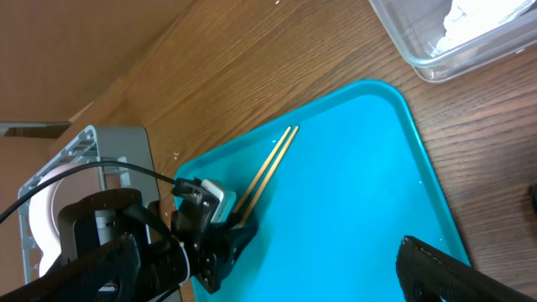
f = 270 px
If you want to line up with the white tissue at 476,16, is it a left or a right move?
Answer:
right
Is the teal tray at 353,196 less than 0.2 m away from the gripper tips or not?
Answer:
No.
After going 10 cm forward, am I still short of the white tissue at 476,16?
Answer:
Yes.
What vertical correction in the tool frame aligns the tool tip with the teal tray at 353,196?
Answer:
Down by 0.120 m.
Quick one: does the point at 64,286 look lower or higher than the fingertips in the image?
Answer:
Lower.
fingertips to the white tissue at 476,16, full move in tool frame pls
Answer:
Right by 0.187 m, then up by 0.080 m, then forward by 0.200 m.
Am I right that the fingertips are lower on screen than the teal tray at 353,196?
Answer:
Yes.
